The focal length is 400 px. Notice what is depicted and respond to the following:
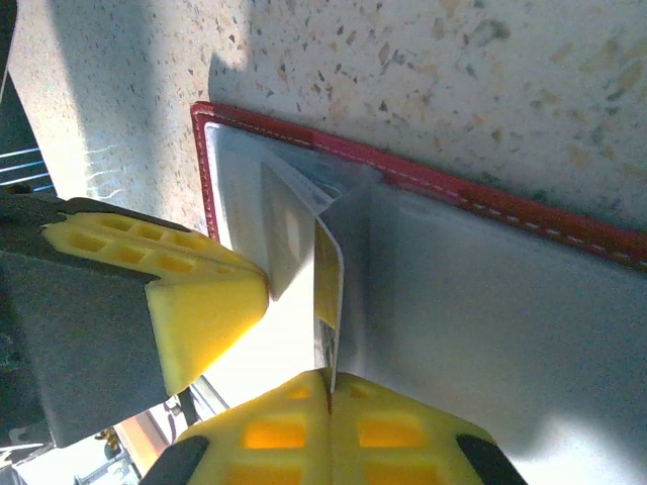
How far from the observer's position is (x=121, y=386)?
0.341ft

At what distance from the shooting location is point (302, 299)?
12.0cm

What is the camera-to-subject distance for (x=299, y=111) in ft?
0.327

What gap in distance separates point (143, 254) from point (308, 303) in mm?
50

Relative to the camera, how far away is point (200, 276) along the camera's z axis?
0.110 metres

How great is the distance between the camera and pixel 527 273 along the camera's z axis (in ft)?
0.217

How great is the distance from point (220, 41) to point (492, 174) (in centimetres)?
8.8

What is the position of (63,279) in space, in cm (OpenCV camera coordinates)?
(-6.2, 0.8, 9.2)

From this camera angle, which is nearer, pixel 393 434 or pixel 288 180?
pixel 393 434

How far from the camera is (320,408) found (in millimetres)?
72

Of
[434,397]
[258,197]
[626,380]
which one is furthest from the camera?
[258,197]

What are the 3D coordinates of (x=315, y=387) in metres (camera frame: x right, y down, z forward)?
(-0.002, 0.029, 0.081)

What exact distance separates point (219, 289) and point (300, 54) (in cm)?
6.5

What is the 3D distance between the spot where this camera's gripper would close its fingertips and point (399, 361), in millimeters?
19

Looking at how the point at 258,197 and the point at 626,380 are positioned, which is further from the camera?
the point at 258,197

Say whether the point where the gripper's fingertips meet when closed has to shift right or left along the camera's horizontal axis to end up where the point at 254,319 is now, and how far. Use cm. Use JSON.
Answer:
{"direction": "left", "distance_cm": 2.4}

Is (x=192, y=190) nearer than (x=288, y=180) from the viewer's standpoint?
No

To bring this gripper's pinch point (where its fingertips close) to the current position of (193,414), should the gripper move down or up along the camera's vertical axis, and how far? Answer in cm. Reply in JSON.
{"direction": "down", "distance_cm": 11.8}

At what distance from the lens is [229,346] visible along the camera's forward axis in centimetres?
11.9

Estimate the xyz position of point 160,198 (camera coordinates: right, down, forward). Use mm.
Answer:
(-86, -25, 207)

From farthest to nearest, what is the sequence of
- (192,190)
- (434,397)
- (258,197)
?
1. (192,190)
2. (258,197)
3. (434,397)

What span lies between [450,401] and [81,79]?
0.265 m

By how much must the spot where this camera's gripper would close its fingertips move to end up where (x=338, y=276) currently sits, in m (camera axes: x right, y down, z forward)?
(0.002, -0.028, -0.006)

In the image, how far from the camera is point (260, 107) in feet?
0.366

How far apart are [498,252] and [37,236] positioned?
109 mm

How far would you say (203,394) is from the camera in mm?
298

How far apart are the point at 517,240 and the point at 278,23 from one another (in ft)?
0.240
